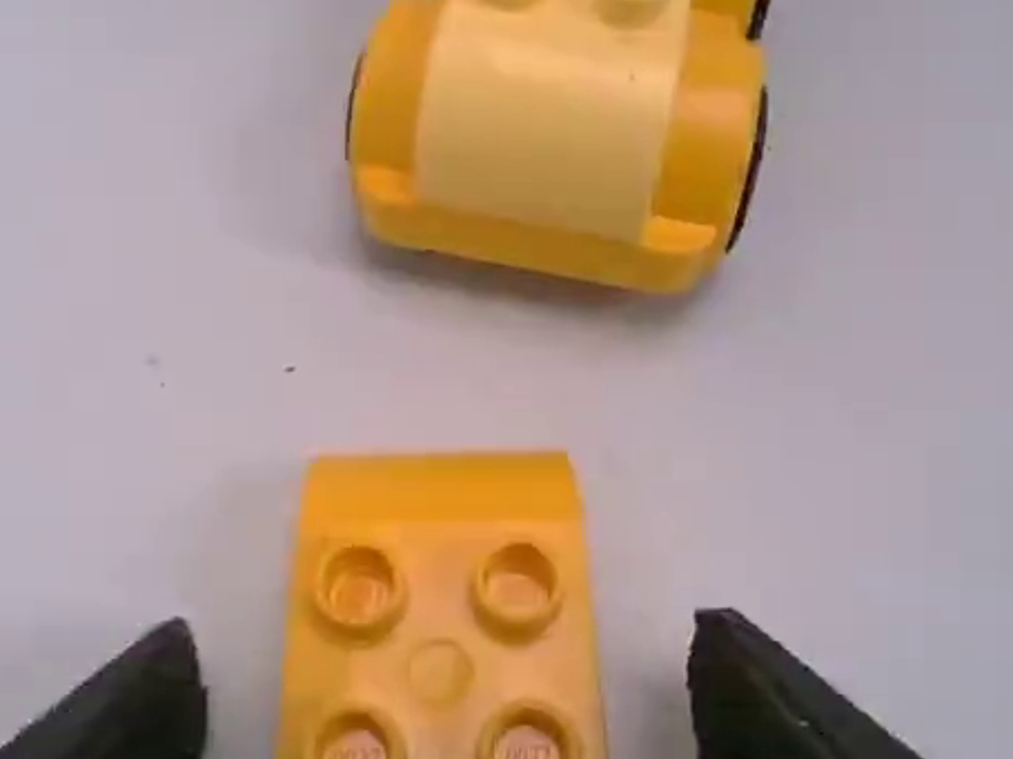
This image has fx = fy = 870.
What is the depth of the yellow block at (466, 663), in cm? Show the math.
True size ≈ 3.1 cm
Endpoints: (286, 663), (595, 663)
Size in the image = 595 − 286 = 309 px
Distance from the camera = focal length × true size / size in the image = 870 × 3.1 / 309 = 8.7 cm
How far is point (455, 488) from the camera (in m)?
0.10
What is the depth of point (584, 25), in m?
0.11
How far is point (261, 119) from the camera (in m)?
0.16
